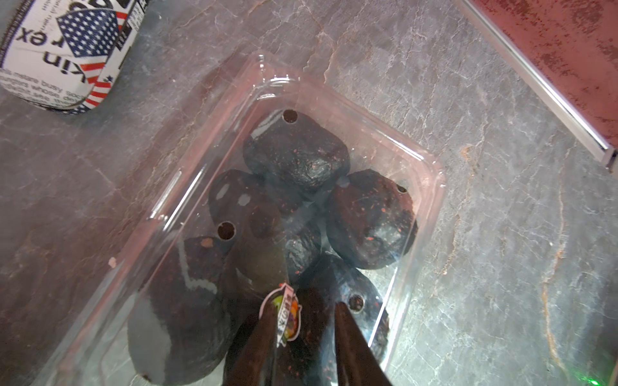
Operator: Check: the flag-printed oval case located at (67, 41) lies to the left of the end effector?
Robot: Yes
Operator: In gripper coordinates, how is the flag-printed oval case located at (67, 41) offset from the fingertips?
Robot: 165 millimetres to the left / 107 millimetres up / 115 millimetres forward
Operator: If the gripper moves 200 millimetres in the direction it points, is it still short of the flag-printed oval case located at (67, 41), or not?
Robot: No
